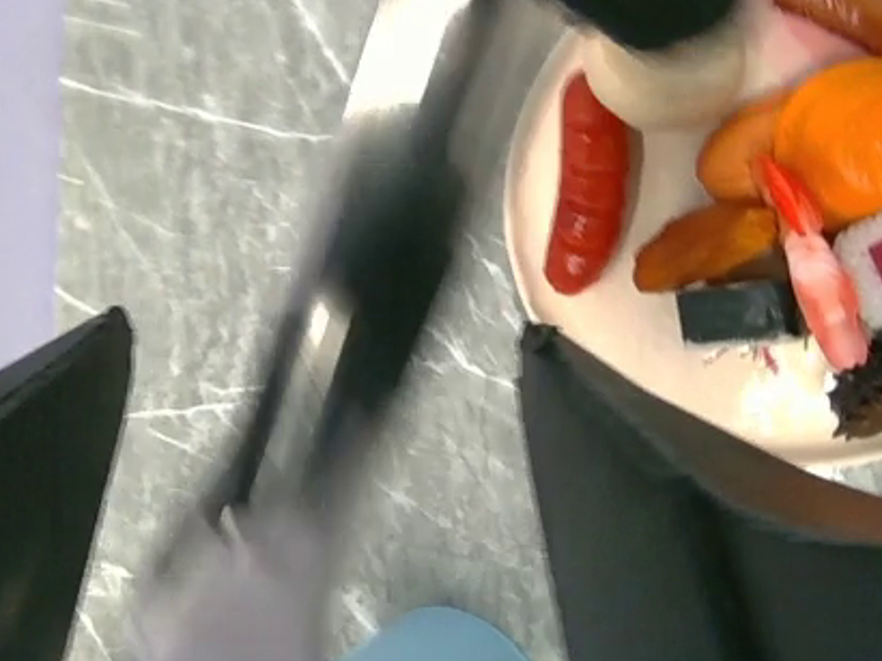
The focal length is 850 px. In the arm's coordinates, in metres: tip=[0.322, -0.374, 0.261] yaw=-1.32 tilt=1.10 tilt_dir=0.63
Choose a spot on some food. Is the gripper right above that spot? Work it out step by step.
Food: pixel (855, 136)
Where the gripper would land: (700, 328)
Offset right in the picture ≈ 0.064 m
Offset up in the picture ≈ 0.064 m
Picture right, in the arm's axes = (cos(yaw), sin(yaw)) = (cos(-1.32), sin(-1.32)) = (0.248, -0.969)
Picture up, in the arm's axes = (-sin(yaw), cos(yaw)) = (0.969, 0.248)
Move = offset right * picture right + offset up * picture up = 0.064 * (0.248, -0.969) + 0.064 * (0.969, 0.248) = (0.078, -0.046) m
Target = tip + move = (0.322, -0.374) + (0.078, -0.046) = (0.400, -0.420) m
Length of the move = sqrt(0.078^2 + (-0.046)^2) = 0.091 m
Lined up (within 0.02 m)? 0.091 >= 0.02, so no
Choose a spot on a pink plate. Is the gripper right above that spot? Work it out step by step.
Pink plate: pixel (629, 339)
Where the gripper would land: (700, 328)
Offset right in the picture ≈ -0.026 m
Offset up in the picture ≈ -0.005 m
Picture right, in the arm's axes = (cos(yaw), sin(yaw)) = (cos(-1.32), sin(-1.32)) = (0.248, -0.969)
Picture up, in the arm's axes = (-sin(yaw), cos(yaw)) = (0.969, 0.248)
Move = offset right * picture right + offset up * picture up = -0.026 * (0.248, -0.969) + (-0.005) * (0.969, 0.248) = (-0.011, 0.024) m
Target = tip + move = (0.322, -0.374) + (-0.011, 0.024) = (0.311, -0.350) m
Length of the move = sqrt((-0.011)^2 + 0.024^2) = 0.026 m
Lined up (within 0.02 m)? 0.026 >= 0.02, so no
